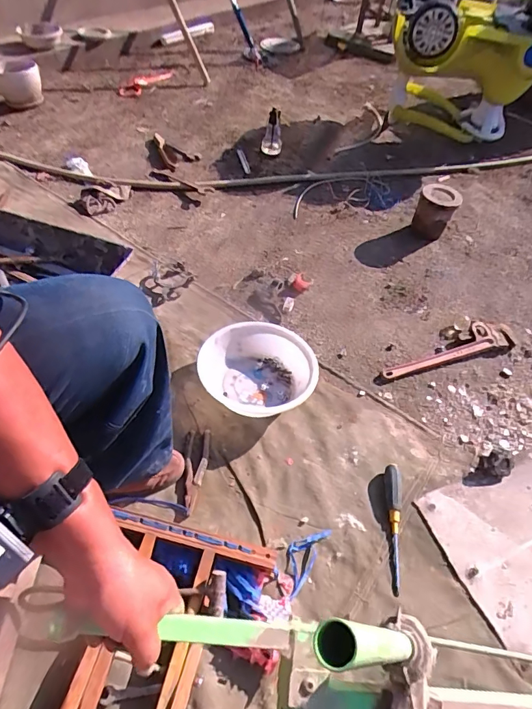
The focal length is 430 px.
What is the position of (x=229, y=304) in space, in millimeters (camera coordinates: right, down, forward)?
(-104, -142, 1222)

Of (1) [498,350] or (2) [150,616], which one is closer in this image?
(2) [150,616]

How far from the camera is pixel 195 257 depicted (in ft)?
4.451

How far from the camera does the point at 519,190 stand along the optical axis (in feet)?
5.134

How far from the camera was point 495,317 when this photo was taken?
1191mm

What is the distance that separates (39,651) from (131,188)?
1.361 metres

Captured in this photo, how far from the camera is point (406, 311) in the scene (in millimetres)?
1226

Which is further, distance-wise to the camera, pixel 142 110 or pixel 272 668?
pixel 142 110

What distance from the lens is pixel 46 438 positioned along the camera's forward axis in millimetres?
374

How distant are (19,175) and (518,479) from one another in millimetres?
1744

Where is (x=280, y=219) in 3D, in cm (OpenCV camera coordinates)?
(5.2, -48.1, 154.6)

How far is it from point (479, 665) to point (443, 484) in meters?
0.296

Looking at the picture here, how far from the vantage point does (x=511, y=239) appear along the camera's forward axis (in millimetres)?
1407

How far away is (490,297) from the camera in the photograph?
1246 mm

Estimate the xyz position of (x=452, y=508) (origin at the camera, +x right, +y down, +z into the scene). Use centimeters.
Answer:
(35.9, 29.6, 83.1)

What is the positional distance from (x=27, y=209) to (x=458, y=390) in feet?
4.664

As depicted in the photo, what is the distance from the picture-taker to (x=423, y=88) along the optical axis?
7.167ft

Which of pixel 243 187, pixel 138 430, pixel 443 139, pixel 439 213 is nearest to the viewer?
pixel 138 430

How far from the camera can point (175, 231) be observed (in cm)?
144.0

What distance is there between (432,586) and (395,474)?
0.198 metres

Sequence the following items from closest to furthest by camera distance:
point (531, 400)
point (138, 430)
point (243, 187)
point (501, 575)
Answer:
point (138, 430), point (501, 575), point (531, 400), point (243, 187)

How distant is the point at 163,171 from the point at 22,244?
726mm
